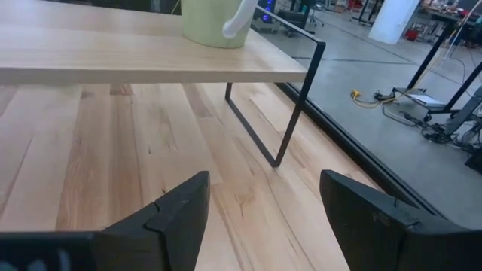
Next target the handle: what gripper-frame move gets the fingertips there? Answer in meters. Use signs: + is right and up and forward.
(-0.019, 0.074, 0.175)
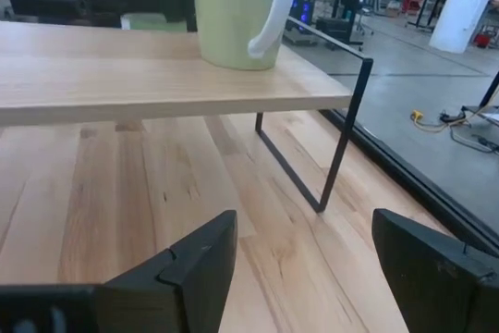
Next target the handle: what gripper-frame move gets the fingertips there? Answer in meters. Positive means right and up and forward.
(-0.021, 0.068, 0.172)
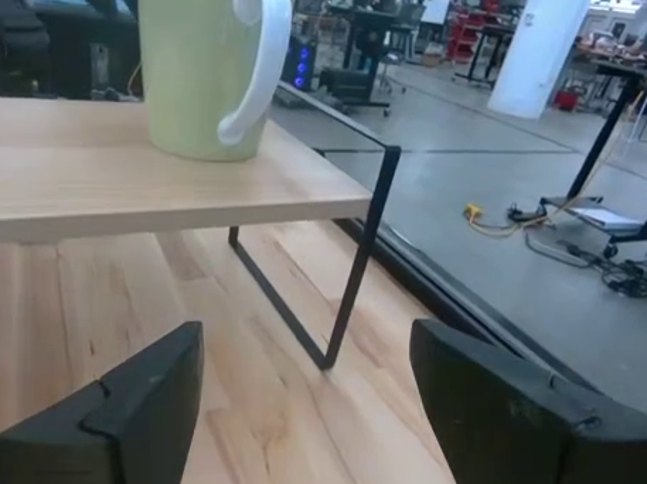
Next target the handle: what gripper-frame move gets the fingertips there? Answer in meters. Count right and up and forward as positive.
(-0.022, 0.040, 0.172)
